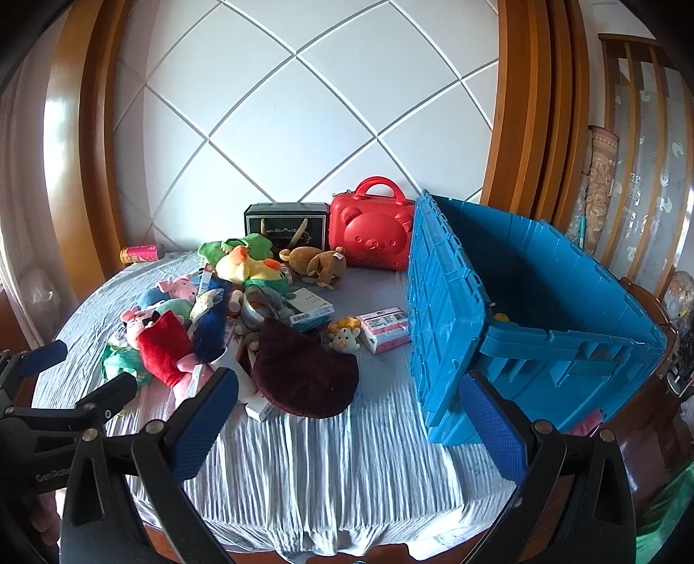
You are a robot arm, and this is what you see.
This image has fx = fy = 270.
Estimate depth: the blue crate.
about 56.5 centimeters
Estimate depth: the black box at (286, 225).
about 82.6 centimeters
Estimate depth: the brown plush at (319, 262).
about 72.1 centimeters
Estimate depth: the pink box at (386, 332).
about 56.2 centimeters
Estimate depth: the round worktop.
about 37.3 centimeters
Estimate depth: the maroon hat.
about 43.2 centimeters
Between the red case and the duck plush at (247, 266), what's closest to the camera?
the duck plush
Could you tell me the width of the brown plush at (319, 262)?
about 9.6 centimeters
